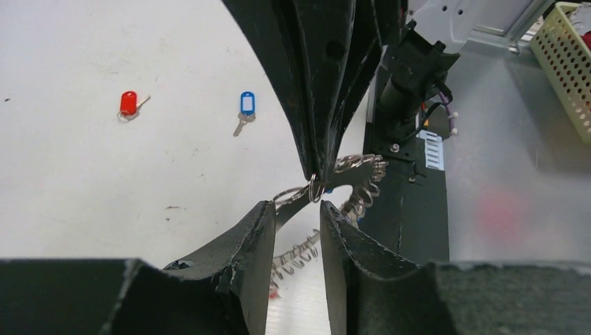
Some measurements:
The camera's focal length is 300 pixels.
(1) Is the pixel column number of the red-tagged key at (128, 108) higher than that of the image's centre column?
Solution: No.
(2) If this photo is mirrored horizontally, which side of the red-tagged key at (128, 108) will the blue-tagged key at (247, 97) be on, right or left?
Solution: Left.
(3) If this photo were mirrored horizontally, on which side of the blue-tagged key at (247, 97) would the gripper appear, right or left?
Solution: Left.
